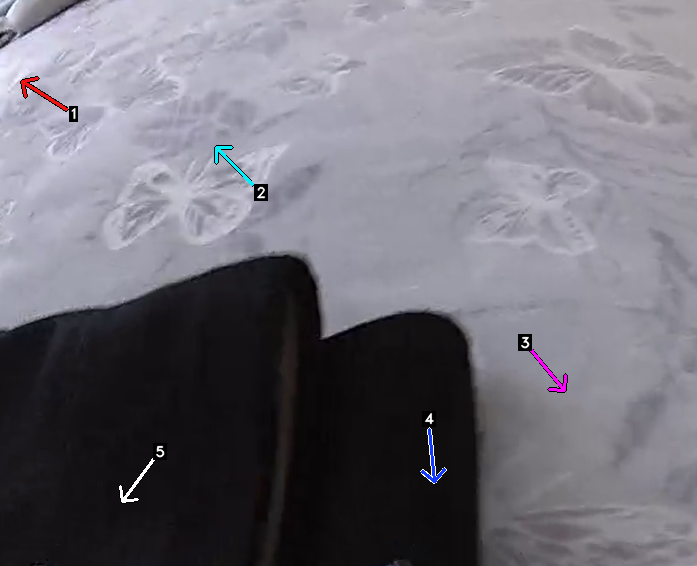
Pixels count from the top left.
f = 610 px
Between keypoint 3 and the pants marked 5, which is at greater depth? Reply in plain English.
It's keypoint 3.

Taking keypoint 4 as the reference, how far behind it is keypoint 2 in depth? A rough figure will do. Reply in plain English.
22 cm farther.

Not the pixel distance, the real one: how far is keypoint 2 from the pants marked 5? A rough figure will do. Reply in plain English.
Best guess: 28 cm.

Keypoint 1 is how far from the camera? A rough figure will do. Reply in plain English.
I'd estimate 68 cm.

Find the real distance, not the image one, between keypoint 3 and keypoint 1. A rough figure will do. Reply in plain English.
I'd say 74 cm.

